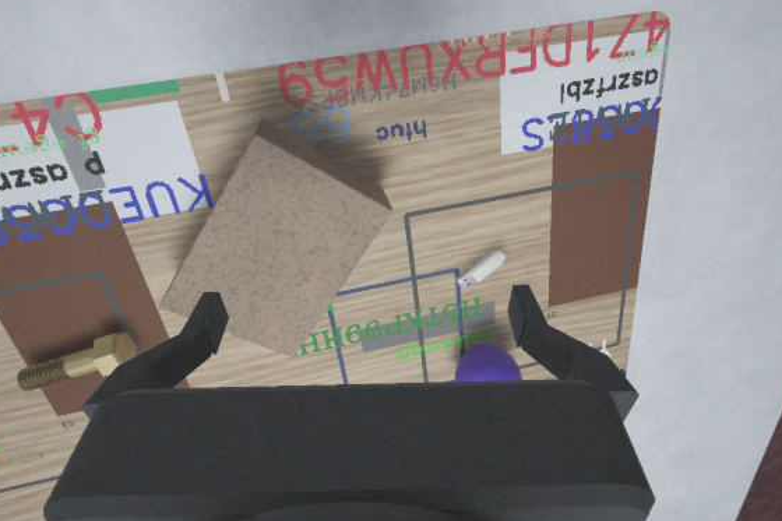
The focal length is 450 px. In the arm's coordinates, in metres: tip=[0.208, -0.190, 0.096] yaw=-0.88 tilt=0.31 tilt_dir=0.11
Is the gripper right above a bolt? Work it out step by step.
Bolt: pixel (80, 362)
Going straight down, the gripper lands at: (342, 195)
Error right in the picture ≈ -0.176 m
Error up in the picture ≈ -0.110 m
Picture right, in the arm's axes = (cos(yaw), sin(yaw)) = (cos(-0.88), sin(-0.88)) = (0.637, -0.771)
Picture up, in the arm's axes = (-sin(yaw), cos(yaw)) = (0.771, 0.637)
Move = error right * picture right + error up * picture up = -0.176 * (0.637, -0.771) + (-0.110) * (0.771, 0.637) = (-0.197, 0.066) m
Target = tip + move = (0.208, -0.190) + (-0.197, 0.066) = (0.011, -0.124) m
Distance to move = sqrt((-0.197)^2 + 0.066^2) = 0.208 m
Lined up (within 0.02 m)? 0.208 >= 0.02, so no
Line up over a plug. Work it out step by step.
Plug: pixel (481, 268)
Going straight down, the gripper lands at: (342, 195)
Error right in the picture ≈ 0.101 m
Error up in the picture ≈ -0.079 m
Picture right, in the arm's axes = (cos(yaw), sin(yaw)) = (cos(-0.88), sin(-0.88)) = (0.637, -0.771)
Picture up, in the arm's axes = (-sin(yaw), cos(yaw)) = (0.771, 0.637)
Move = error right * picture right + error up * picture up = 0.101 * (0.637, -0.771) + (-0.079) * (0.771, 0.637) = (0.003, -0.128) m
Target = tip + move = (0.208, -0.190) + (0.003, -0.128) = (0.211, -0.318) m
Distance to move = sqrt(0.003^2 + (-0.128)^2) = 0.128 m
Lined up already (within 0.02 m)? 0.128 >= 0.02, so no
